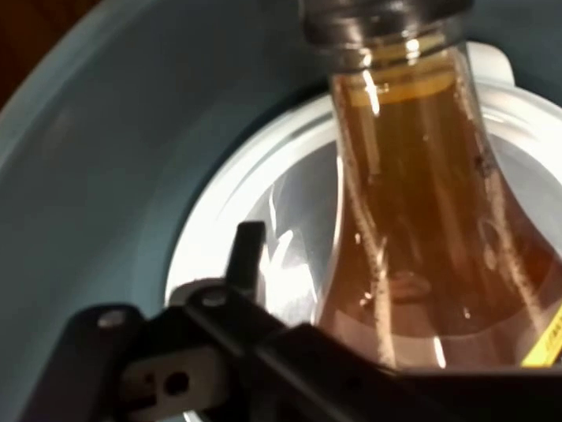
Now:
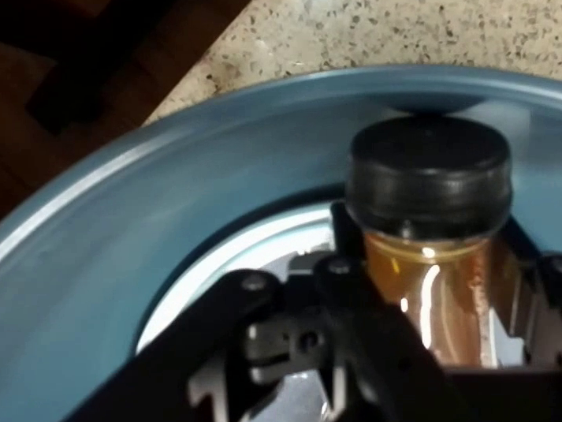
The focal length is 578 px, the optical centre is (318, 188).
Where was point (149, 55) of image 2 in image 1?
hidden
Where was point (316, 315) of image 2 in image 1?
on the gripper
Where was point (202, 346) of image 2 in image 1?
on the gripper
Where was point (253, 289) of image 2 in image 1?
on the gripper
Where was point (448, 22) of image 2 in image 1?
out of view
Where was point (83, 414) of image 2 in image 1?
on the gripper
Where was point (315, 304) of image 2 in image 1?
on the gripper
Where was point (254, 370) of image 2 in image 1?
on the gripper
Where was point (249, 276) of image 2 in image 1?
on the gripper
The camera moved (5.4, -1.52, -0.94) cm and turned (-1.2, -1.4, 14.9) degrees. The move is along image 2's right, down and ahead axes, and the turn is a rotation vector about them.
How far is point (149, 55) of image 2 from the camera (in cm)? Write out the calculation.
Same point in image 1: hidden, so can't triangulate
Depth ≈ 109.0 cm
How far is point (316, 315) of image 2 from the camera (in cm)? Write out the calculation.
Same point in image 1: it moves with the camera, so can't triangulate
Depth ≈ 11.7 cm
